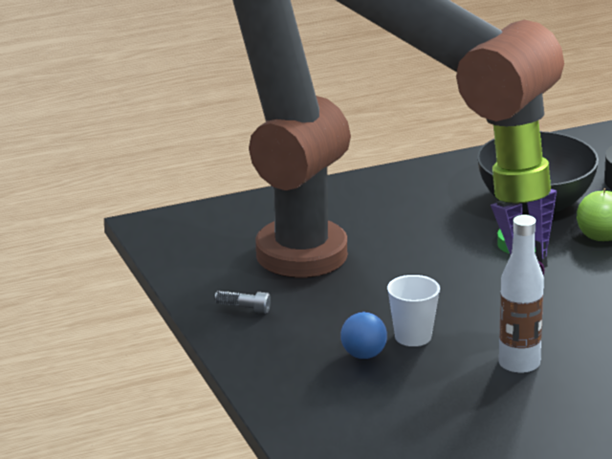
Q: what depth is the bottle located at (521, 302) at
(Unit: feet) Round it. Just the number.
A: 11
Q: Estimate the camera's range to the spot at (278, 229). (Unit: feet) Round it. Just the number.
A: 12
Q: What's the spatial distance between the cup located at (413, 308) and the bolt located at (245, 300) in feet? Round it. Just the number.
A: 1
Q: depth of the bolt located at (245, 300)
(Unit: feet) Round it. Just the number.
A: 12
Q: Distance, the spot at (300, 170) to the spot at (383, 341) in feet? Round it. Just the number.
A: 1
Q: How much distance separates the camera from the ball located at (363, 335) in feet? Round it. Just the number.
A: 11
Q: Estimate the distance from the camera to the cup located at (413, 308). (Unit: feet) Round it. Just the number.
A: 11
